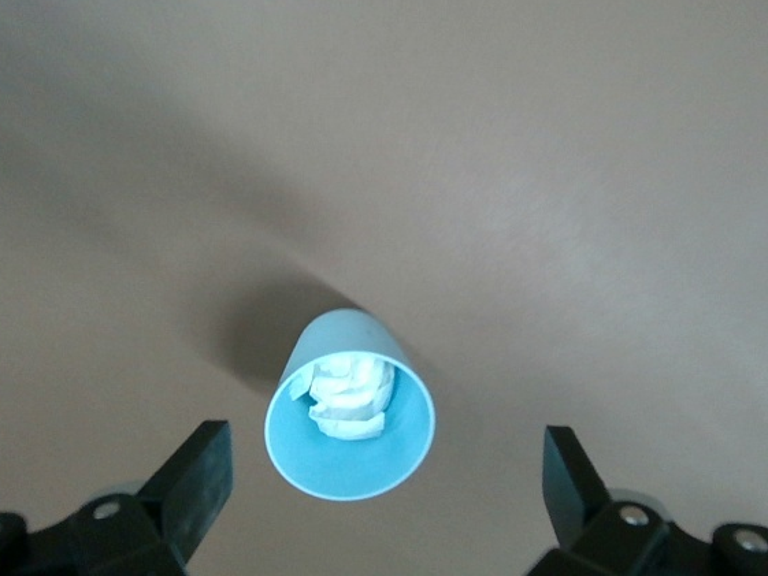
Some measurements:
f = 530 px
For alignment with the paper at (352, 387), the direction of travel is left.
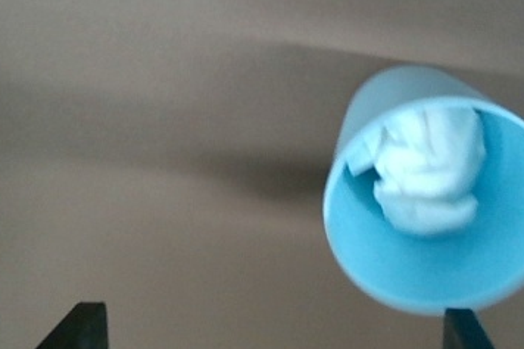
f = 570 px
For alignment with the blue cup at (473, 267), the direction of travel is right.
